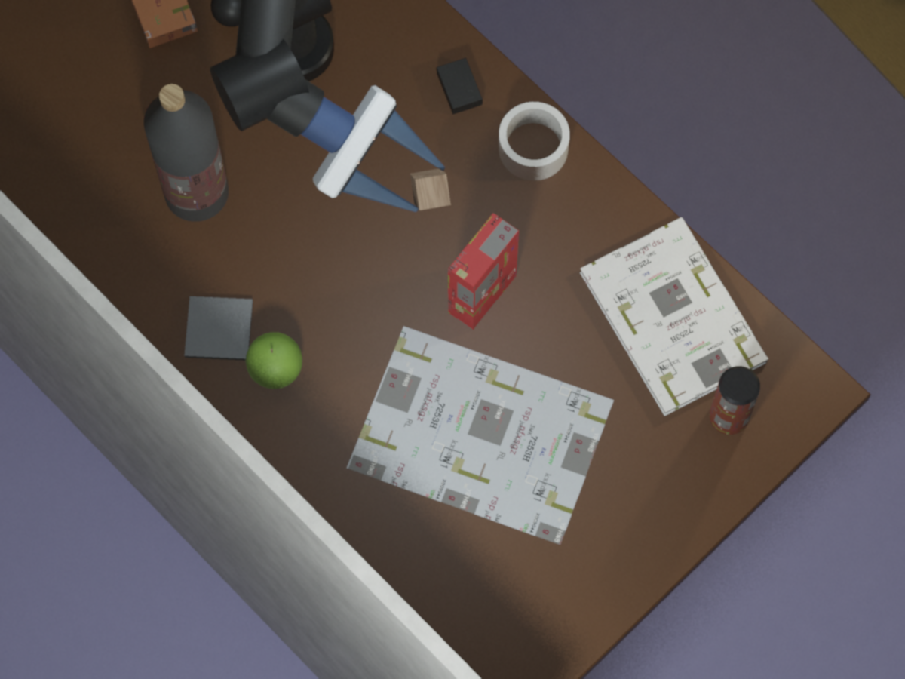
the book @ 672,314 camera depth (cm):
332
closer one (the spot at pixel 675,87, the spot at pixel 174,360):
spot at pixel 174,360
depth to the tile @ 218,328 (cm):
332
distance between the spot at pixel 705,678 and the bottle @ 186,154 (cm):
146
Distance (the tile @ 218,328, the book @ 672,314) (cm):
60
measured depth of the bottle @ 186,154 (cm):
317
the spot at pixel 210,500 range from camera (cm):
356
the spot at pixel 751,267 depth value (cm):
436
